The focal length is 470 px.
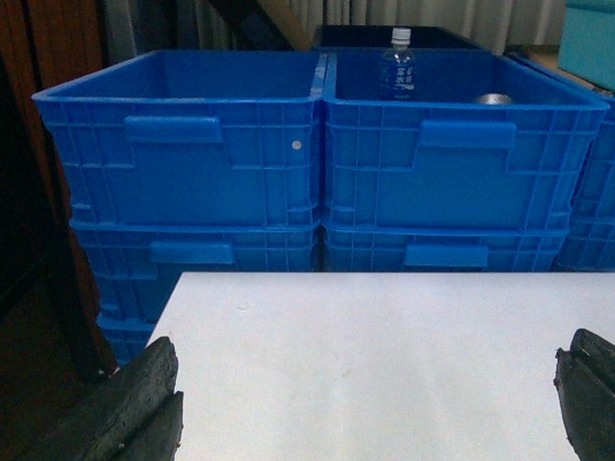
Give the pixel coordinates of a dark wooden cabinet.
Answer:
[12, 193]

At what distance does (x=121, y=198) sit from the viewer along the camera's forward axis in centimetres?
56.1

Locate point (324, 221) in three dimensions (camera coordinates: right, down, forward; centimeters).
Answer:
(2.2, -1.1, 58.2)

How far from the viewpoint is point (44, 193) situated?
0.946 m

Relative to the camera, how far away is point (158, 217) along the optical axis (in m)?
0.572

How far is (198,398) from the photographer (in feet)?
1.343

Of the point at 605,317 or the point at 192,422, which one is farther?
the point at 605,317

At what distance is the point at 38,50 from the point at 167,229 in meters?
0.544

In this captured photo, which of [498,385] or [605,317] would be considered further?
[605,317]

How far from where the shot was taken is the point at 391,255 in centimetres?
58.7

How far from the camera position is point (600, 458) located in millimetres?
85

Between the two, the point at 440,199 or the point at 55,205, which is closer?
the point at 440,199

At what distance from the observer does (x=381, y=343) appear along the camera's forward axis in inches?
18.38

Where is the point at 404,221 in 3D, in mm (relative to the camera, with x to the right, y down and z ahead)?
(118, -11, 568)

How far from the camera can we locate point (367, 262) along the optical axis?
0.595 metres

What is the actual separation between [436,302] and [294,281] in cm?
16.9

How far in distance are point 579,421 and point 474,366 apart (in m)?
0.370

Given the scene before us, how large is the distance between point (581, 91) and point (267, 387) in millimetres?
507
